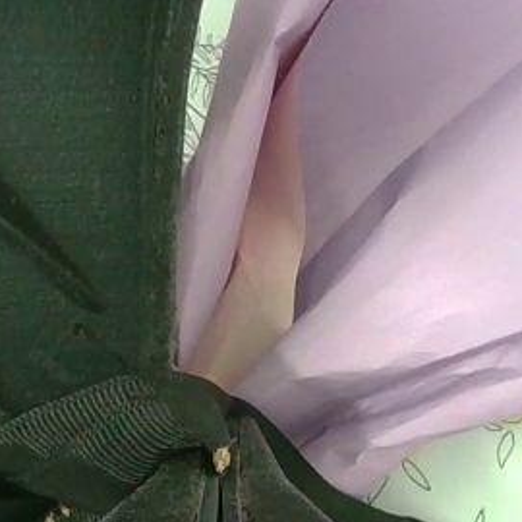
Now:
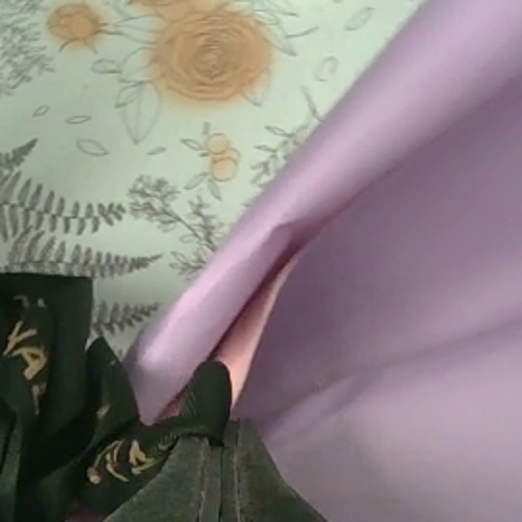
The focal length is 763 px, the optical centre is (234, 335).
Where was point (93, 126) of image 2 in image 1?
out of view
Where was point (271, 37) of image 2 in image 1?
out of view
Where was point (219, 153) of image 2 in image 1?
hidden
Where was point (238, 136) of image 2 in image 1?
hidden
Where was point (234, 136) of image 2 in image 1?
hidden
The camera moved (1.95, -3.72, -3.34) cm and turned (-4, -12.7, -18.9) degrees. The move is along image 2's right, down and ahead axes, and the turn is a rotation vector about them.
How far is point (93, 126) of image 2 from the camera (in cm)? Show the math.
Match in image 1: out of view, so can't triangulate
Depth ≈ 28.2 cm
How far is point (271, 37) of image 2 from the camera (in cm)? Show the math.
Match in image 1: out of view, so can't triangulate
Depth ≈ 28.5 cm
